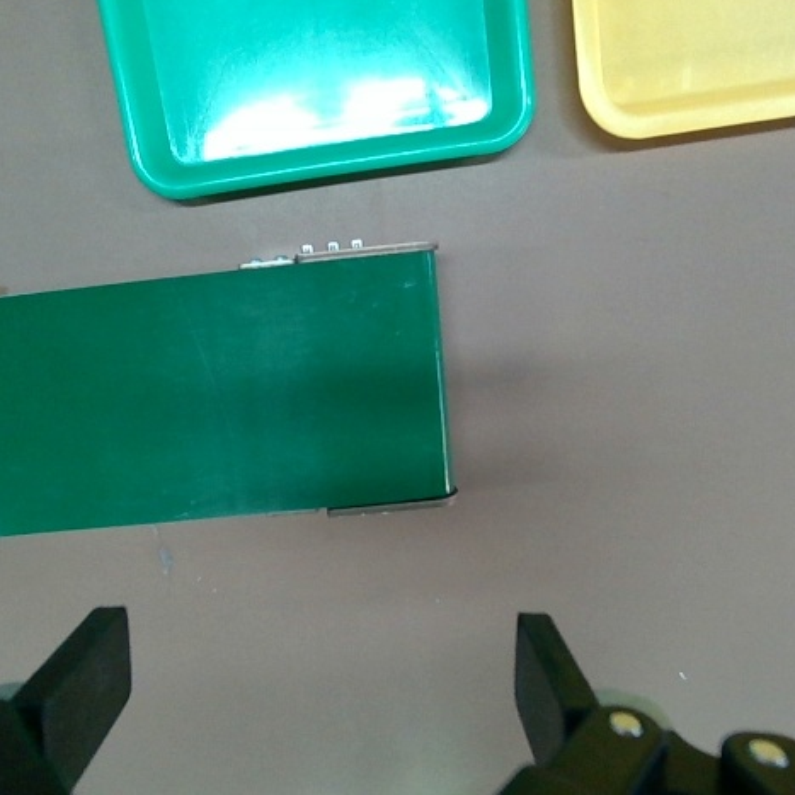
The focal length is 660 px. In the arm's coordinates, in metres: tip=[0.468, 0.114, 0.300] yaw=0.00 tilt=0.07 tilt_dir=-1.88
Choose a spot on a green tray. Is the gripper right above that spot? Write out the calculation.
Green tray: at (252, 80)
Where the gripper would land: (358, 417)
Offset right in the image ~ -0.067 m
Offset up in the image ~ 0.207 m
Image right, in the arm's axes = (cos(yaw), sin(yaw)) = (cos(0.00), sin(0.00)) = (1.000, 0.000)
Image up, in the arm's axes = (-sin(yaw), cos(yaw)) = (0.000, 1.000)
Move = offset right * image right + offset up * image up = -0.067 * (1.000, 0.000) + 0.207 * (0.000, 1.000) = (-0.067, 0.207) m
New position = tip + move = (0.468, 0.114) + (-0.067, 0.207) = (0.401, 0.321) m
Length of the move = sqrt((-0.067)**2 + 0.207**2) = 0.218 m
Lined up (within 0.02 m)? 0.218 >= 0.02, so no
